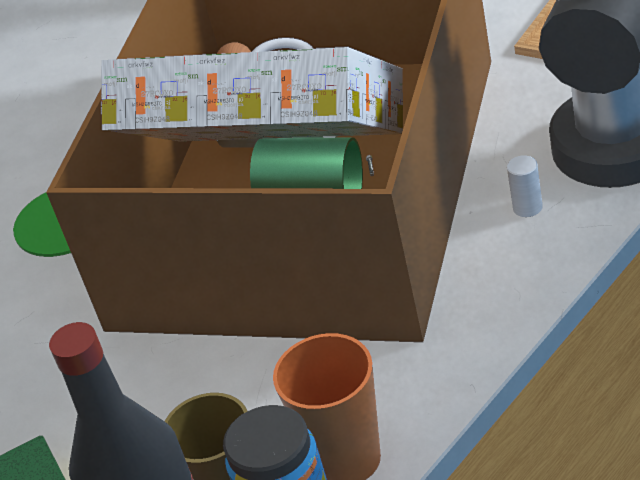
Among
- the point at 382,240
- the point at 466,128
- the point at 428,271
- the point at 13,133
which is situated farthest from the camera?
the point at 13,133

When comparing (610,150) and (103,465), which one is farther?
(610,150)

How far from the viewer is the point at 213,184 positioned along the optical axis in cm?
152.2

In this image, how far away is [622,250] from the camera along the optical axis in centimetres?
135.3

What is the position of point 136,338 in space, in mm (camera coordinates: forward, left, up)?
(1384, 166, -89)

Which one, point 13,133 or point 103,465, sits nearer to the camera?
point 103,465

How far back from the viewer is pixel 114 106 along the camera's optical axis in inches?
50.98

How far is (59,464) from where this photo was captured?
4.226ft

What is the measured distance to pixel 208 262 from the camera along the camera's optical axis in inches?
51.27

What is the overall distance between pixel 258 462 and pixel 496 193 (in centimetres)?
47.5

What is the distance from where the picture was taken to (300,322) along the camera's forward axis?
1329mm

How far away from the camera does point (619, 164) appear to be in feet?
4.542

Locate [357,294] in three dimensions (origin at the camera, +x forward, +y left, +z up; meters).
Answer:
(1.288, -0.032, -0.046)

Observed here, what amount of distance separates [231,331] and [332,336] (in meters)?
0.194

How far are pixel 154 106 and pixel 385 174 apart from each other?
288 mm

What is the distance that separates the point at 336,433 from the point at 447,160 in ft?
1.107

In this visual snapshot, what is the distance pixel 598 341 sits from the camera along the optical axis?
82.47 inches

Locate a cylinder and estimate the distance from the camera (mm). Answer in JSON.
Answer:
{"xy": [524, 186], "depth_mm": 1376}

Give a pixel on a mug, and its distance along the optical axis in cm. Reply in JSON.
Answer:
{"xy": [307, 163], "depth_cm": 138.6}
